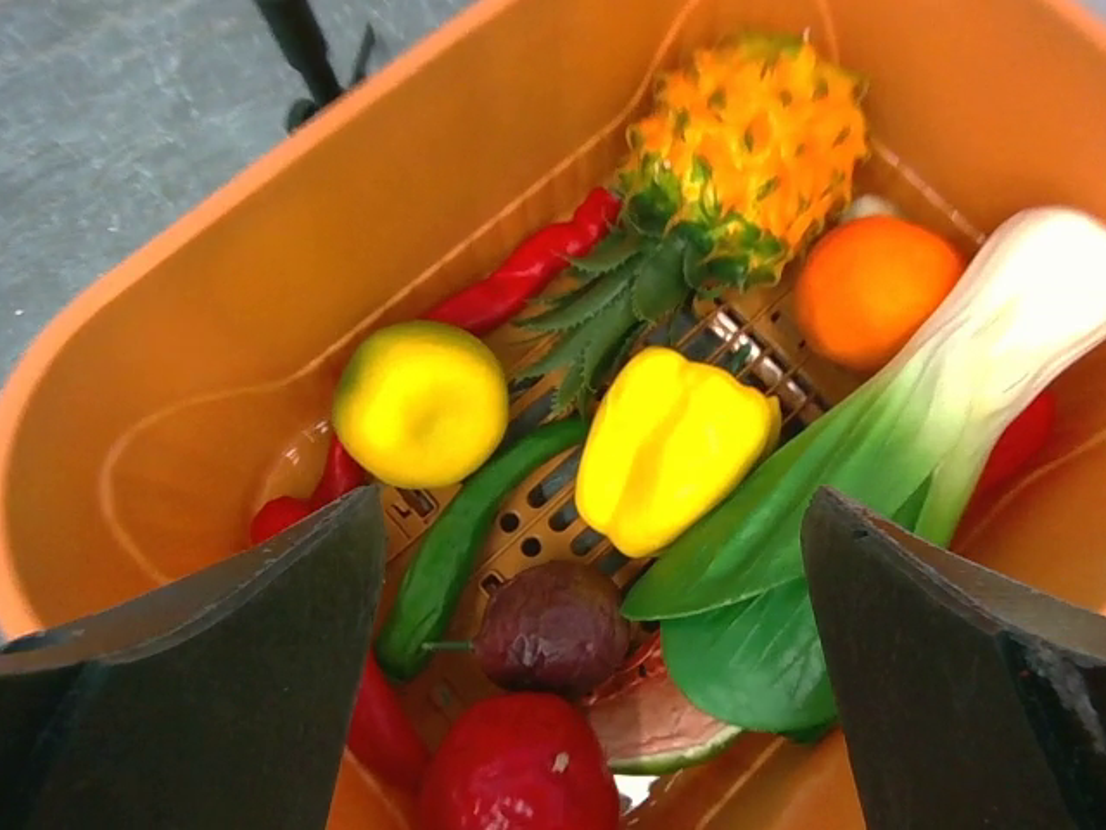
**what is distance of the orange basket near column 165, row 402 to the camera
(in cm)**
Roughly 26.2 centimeters

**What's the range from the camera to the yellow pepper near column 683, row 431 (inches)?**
Roughly 11.7 inches

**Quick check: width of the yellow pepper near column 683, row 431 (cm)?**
Roughly 8.7 centimeters

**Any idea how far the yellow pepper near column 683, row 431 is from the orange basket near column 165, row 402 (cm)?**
Roughly 19.0 centimeters

